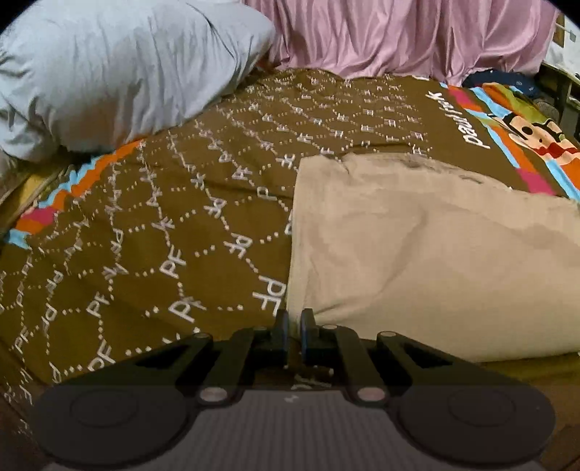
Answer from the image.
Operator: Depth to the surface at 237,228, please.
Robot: It's 28.8 centimeters away.
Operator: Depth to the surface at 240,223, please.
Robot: It's 29.5 centimeters away.
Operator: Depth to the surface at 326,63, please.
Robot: It's 82.9 centimeters away.
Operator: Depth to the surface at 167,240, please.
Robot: It's 27.8 centimeters away.
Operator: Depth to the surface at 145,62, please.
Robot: It's 41.7 centimeters away.
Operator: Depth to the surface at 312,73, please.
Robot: It's 77.5 centimeters away.
